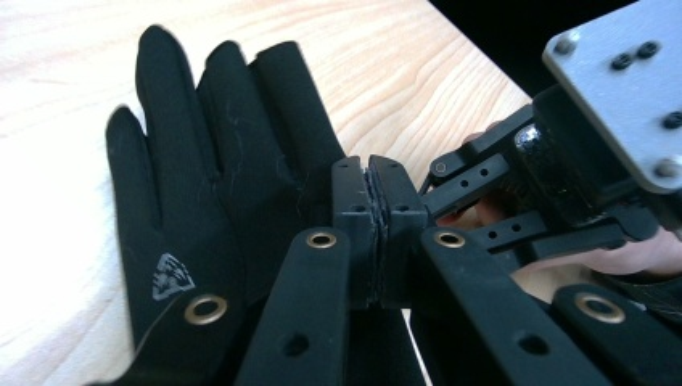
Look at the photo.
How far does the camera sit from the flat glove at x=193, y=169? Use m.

0.169 meters

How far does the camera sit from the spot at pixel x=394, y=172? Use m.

0.108 meters

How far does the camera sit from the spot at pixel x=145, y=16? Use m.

0.207 meters

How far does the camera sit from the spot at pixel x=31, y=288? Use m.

0.126 meters

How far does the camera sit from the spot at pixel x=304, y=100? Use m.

0.187 meters

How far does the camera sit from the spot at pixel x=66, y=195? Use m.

0.145 meters

